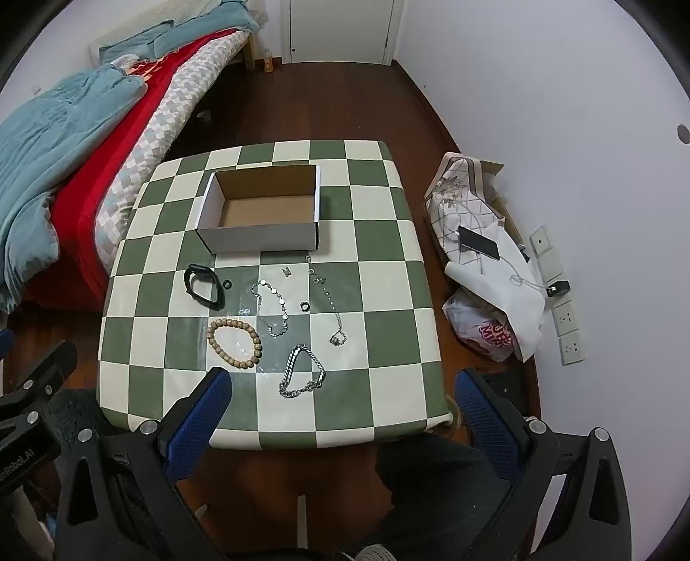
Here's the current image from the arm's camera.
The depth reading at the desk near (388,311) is 384 mm.
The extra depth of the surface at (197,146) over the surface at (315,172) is 720 mm.
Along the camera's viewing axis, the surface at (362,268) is 407 mm out.
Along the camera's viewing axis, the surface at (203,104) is 1311 mm out.
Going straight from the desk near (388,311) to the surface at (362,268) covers 77 mm.
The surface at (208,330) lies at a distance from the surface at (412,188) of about 1030 mm.
